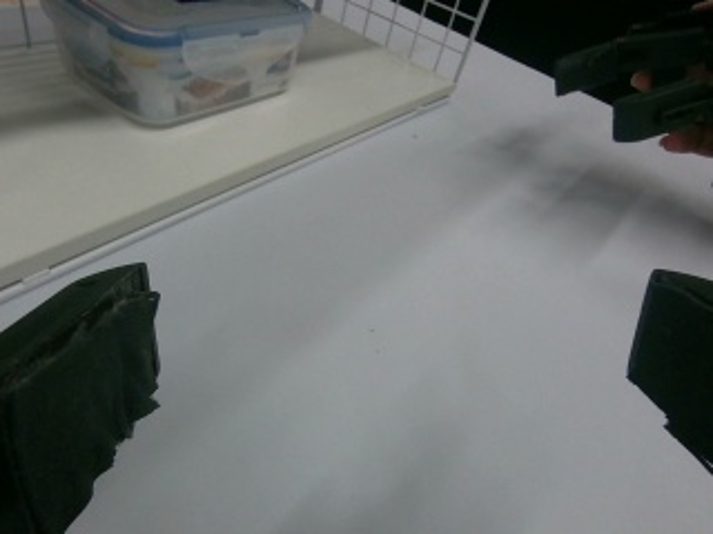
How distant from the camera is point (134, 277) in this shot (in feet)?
0.27

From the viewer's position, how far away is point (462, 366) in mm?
202

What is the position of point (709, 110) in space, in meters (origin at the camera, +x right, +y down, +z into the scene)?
(0.180, -0.080, 0.248)

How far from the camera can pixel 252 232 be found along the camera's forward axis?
9.08 inches

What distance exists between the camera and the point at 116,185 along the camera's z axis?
21.0 cm

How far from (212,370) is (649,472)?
170 millimetres

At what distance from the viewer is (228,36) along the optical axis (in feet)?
0.78

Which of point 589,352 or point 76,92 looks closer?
point 589,352

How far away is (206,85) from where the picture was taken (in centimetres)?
24.9

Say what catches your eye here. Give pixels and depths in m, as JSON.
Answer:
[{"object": "container", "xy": [179, 52], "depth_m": 0.222}]

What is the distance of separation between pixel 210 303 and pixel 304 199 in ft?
0.29

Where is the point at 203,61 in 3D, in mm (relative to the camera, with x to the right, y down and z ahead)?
(-75, -101, 235)

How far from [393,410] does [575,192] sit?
242mm

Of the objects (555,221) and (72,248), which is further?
(555,221)

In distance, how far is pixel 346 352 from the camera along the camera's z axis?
19.3 centimetres

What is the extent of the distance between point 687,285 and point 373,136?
270 millimetres

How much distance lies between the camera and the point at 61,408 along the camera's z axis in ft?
0.20

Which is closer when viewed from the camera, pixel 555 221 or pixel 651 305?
pixel 651 305
